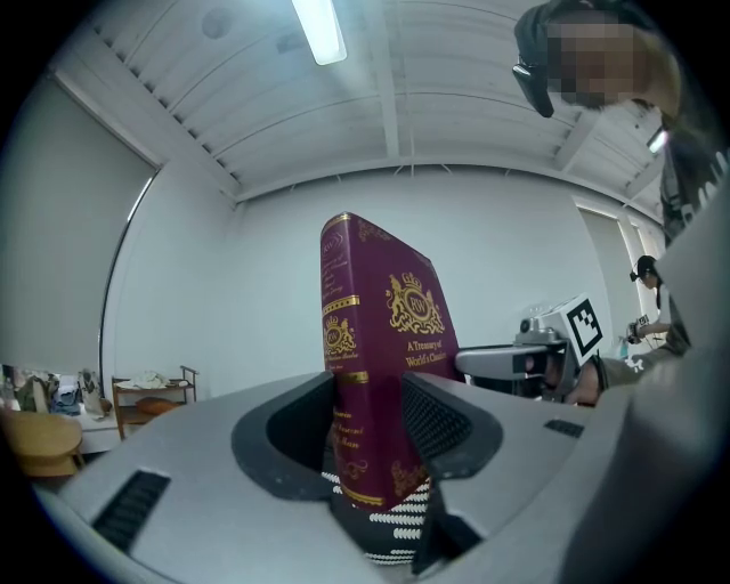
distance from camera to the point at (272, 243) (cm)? Depth: 157.0 centimetres.
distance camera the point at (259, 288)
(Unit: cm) That's 146.7 centimetres.
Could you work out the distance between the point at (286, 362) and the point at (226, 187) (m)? Approximately 2.047 metres.
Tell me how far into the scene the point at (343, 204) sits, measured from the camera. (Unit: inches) About 60.2 inches from the camera.
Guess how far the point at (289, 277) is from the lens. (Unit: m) Looks like 1.433 metres.
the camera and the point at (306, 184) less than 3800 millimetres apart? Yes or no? Yes
